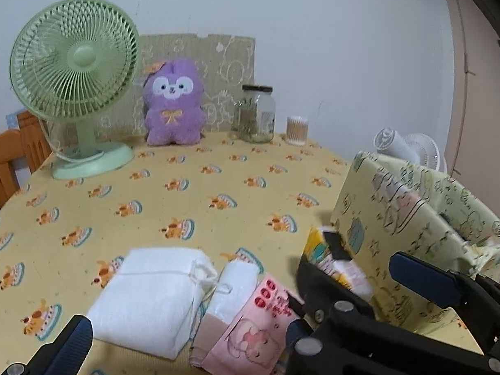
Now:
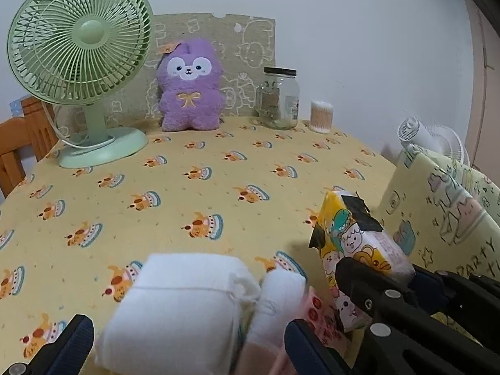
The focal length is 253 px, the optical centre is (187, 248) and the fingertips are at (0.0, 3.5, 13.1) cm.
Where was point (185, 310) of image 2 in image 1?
[156, 289]
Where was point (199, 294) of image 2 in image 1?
[167, 277]
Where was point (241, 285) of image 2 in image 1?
[201, 270]
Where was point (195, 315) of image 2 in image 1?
[163, 293]
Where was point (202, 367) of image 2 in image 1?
[169, 332]
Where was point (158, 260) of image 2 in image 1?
[136, 253]
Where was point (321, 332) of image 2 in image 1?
[271, 308]
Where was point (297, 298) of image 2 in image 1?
[250, 281]
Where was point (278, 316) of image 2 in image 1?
[232, 294]
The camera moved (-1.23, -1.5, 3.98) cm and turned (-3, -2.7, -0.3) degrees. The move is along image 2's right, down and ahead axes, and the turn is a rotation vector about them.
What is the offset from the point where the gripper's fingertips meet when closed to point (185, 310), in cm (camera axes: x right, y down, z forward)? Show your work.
Same point in image 1: (156, 289)
Lens distortion: small
Without the rotation = (156, 289) rotated by (3, 2.7, 0.3) degrees = (168, 275)
Shift in y = 275 − 310 = -35 px
Pixels from centre = 275 − 248 = 27 px
Depth = (focal length × move down − pixels from centre × move ahead) ÷ shift = (253 × (-1.5) − 27 × 3.98) ÷ (-35) = (-379.5 − 107.46) ÷ (-35) = -486.96 ÷ (-35) = 13.9 cm
Right of the camera = (x − centre x) × depth ÷ focal length = (185 − 187) × 13.9 ÷ 253 = -0.1 cm
Down from the camera = (y − centre y) × depth ÷ focal length = (310 − 248) × 13.9 ÷ 253 = 3.4 cm
Offset = (right, down, depth) − fingertips = (-0.1, 3.4, 13.9) − (0.0, 3.5, 13.1) = (-0.1, -0.1, 0.8) cm
Between the fingers? maybe
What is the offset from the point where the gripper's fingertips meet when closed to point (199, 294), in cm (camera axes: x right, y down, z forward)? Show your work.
Same point in image 1: (167, 277)
Lens distortion: small
Without the rotation = (167, 277) rotated by (3, 2.7, 0.3) degrees = (179, 264)
Shift in y = 264 − 294 = -30 px
Pixels from centre = 264 − 248 = 16 px
Depth = (focal length × move down − pixels from centre × move ahead) ÷ shift = (253 × (-1.5) − 16 × 3.98) ÷ (-30) = (-379.5 − 63.68) ÷ (-30) = -443.18 ÷ (-30) = 14.8 cm
Right of the camera = (x − centre x) × depth ÷ focal length = (199 − 187) × 14.8 ÷ 253 = 0.7 cm
Down from the camera = (y − centre y) × depth ÷ focal length = (294 − 248) × 14.8 ÷ 253 = 2.7 cm
Offset = (right, down, depth) − fingertips = (0.7, 2.7, 14.8) − (0.0, 3.5, 13.1) = (0.7, -0.8, 1.7) cm
Between the fingers? no
